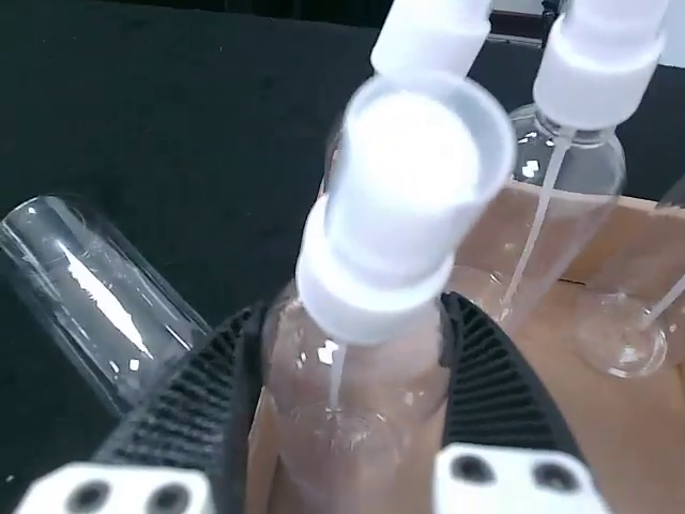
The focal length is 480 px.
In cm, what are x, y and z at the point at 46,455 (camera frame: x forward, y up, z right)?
(16.5, -7.0, -9.9)

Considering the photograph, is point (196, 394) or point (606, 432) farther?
point (606, 432)

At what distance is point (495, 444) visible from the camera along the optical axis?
8.3 cm

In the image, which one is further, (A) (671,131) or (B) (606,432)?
(A) (671,131)

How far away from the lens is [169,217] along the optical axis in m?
0.22

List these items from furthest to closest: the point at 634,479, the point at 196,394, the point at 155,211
the point at 155,211
the point at 634,479
the point at 196,394

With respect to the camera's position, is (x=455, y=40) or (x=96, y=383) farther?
(x=96, y=383)

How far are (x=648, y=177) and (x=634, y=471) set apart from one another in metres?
0.15

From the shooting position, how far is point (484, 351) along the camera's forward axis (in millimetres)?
105

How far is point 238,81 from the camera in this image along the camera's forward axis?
275 mm

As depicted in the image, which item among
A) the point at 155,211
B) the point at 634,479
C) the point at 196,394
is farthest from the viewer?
the point at 155,211

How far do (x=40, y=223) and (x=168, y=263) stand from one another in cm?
5.2

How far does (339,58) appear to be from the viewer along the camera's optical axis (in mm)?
289

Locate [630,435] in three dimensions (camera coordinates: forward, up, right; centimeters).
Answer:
(17.5, -6.7, 10.6)

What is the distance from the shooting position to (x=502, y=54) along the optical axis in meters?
0.30

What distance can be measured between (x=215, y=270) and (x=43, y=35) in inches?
7.79

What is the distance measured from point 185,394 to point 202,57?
0.785ft

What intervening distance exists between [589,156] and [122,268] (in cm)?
16.3

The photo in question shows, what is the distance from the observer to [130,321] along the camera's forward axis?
0.18m

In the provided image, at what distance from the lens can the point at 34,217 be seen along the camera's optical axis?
0.20m

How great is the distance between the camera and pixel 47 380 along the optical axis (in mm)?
179

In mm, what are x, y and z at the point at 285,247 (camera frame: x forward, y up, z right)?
(216, 1, -23)

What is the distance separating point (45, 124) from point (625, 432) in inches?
11.58
